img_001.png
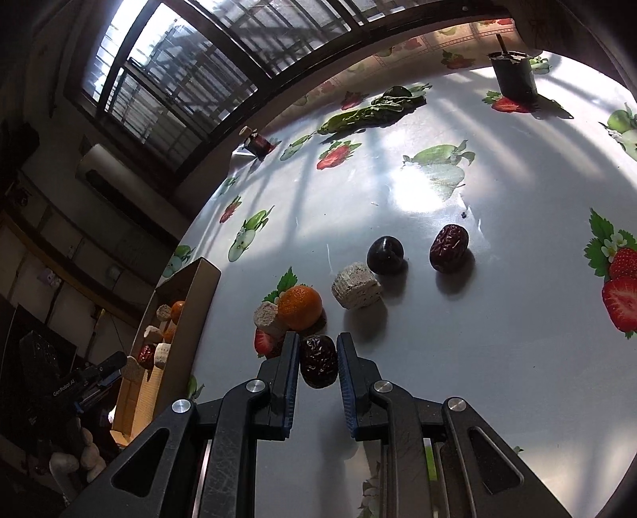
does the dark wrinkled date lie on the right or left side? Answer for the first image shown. right
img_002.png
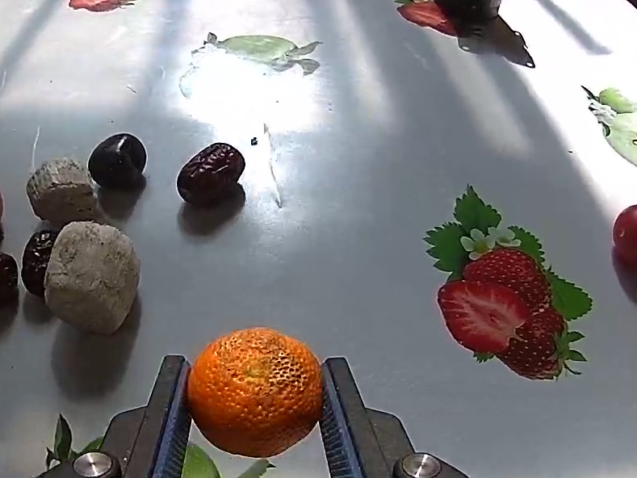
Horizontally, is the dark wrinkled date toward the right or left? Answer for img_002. left
